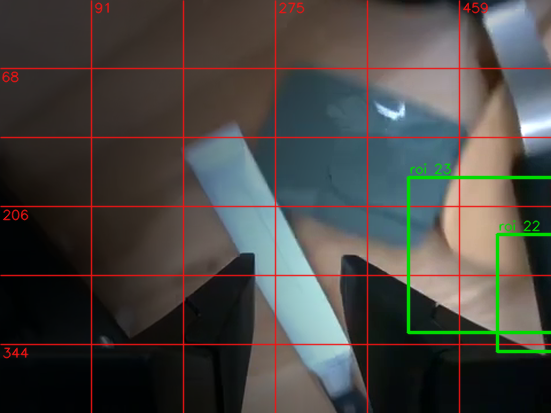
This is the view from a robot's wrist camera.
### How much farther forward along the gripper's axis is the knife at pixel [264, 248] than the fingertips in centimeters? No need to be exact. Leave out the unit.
8

